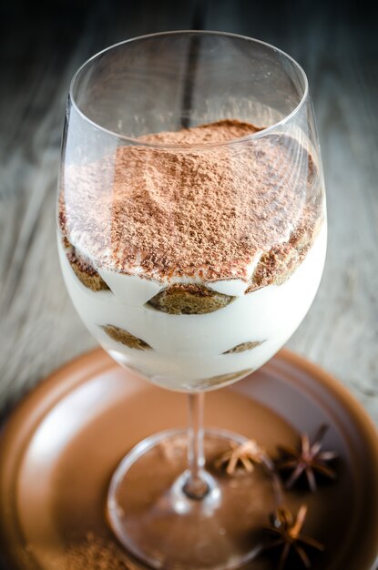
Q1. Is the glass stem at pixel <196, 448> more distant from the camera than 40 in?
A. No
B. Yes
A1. A

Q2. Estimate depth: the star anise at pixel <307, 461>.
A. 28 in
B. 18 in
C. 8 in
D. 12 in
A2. B

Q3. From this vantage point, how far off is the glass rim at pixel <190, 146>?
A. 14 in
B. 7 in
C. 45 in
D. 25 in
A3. A

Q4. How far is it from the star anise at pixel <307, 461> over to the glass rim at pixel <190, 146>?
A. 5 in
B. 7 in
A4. B

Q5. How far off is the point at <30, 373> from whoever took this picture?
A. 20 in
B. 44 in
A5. A

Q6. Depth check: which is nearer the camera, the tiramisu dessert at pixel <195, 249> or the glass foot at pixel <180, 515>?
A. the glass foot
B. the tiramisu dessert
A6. B

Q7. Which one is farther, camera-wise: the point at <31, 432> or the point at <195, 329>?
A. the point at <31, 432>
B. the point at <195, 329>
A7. A

